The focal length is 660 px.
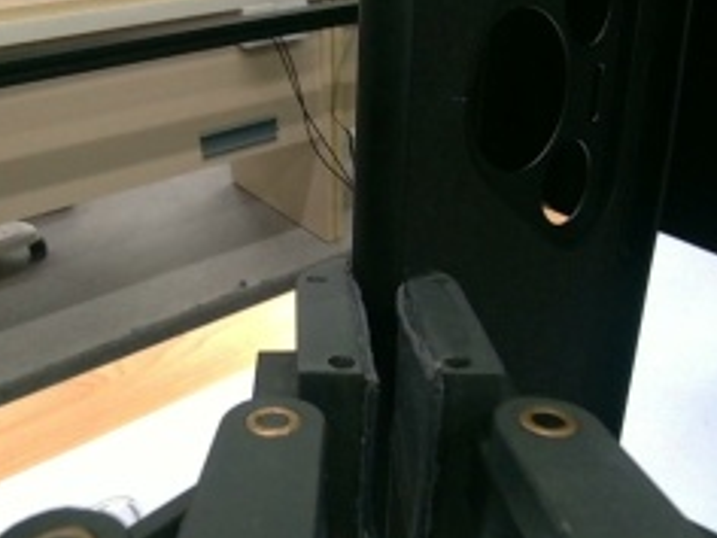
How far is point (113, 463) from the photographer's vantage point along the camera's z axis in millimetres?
397

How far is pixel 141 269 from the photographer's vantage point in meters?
1.799

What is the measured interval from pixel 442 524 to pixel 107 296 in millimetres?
1735

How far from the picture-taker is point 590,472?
6.3cm

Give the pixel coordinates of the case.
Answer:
(527, 144)

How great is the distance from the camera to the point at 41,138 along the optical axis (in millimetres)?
1311

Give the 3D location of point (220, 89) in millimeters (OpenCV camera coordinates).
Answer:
(-324, -416, 1515)

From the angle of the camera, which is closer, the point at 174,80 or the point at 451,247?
the point at 451,247

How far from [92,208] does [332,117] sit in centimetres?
90.6

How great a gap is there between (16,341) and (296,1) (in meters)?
1.029

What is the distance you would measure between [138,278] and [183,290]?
0.149 meters

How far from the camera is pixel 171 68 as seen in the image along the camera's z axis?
1420mm

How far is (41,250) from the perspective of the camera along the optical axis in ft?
6.048

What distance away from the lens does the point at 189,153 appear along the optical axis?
154.3 centimetres

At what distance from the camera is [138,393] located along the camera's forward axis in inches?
18.93

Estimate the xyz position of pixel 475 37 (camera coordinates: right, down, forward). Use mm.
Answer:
(19, -38, 112)

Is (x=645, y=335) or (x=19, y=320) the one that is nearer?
(x=645, y=335)

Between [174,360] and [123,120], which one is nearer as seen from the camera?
[174,360]
